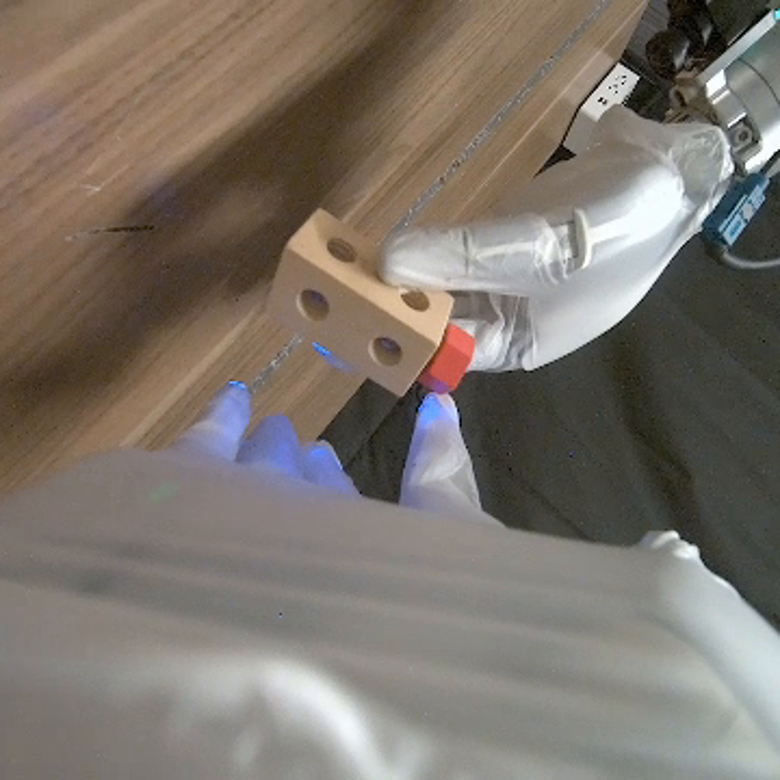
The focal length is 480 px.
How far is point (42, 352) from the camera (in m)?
0.202
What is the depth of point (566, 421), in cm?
71.9
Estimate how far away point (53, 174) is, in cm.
16.3
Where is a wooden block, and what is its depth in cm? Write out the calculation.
Pixel: (328, 274)
Opposite edges: (283, 253), (431, 352)
Span in the image = √((431 − 283)² + (352 − 253)²) = 178 px
Real span ≈ 6.3 cm
Distance = focal length × real span ÷ span in the image = 480 × 6.3 ÷ 178 = 17.0 cm
